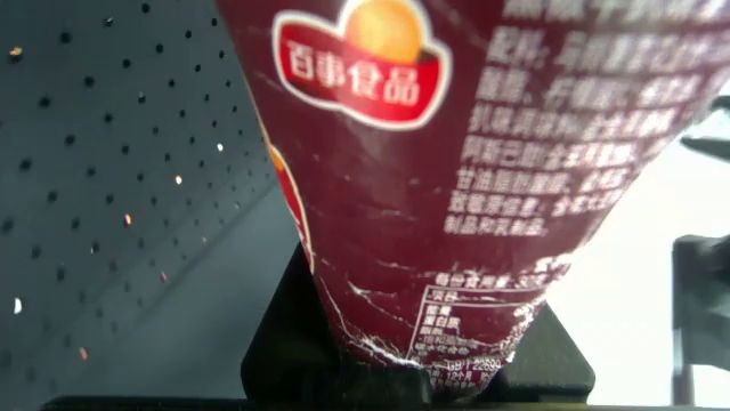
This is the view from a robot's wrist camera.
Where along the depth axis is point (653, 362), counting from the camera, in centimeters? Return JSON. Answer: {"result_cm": 33.1}
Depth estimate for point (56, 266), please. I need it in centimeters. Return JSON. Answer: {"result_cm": 26.9}
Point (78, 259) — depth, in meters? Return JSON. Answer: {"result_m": 0.281}
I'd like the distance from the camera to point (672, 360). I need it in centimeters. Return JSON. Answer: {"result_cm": 33.5}
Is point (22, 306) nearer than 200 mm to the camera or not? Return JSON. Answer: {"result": false}
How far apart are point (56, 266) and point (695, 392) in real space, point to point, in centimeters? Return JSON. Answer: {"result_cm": 51.7}
